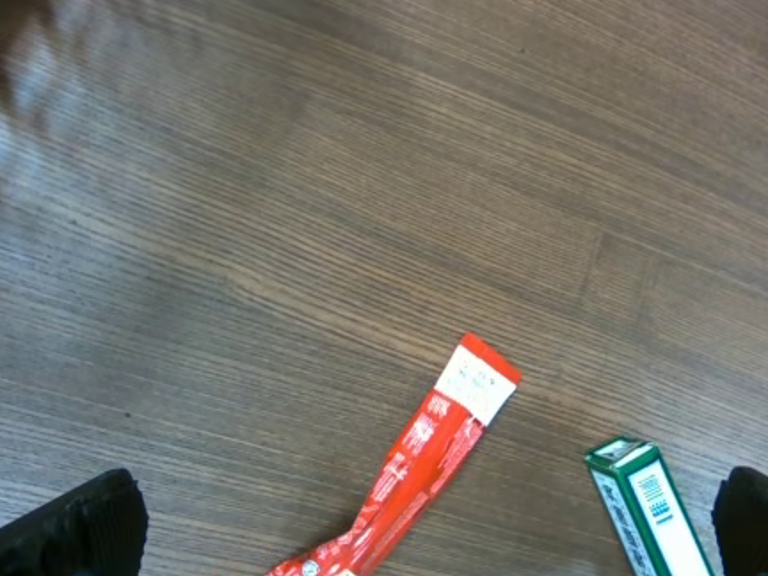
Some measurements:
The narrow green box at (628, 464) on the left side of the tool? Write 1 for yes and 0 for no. 0
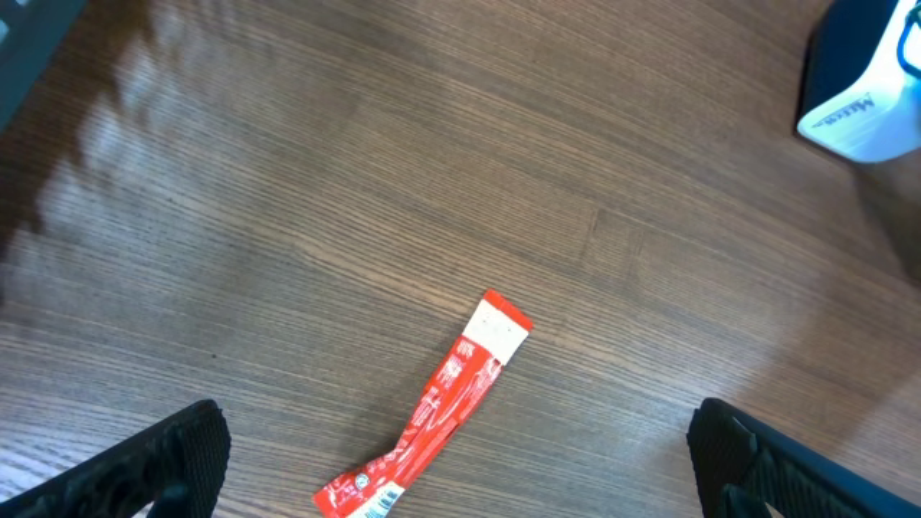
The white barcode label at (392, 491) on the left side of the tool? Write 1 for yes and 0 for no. 1
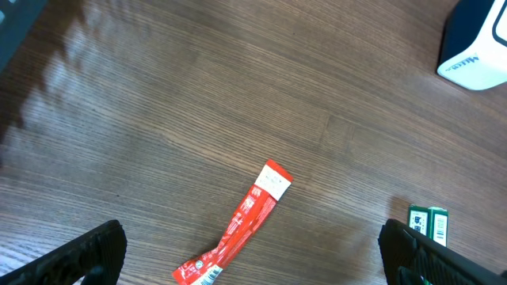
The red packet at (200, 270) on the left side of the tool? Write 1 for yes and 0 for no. 1
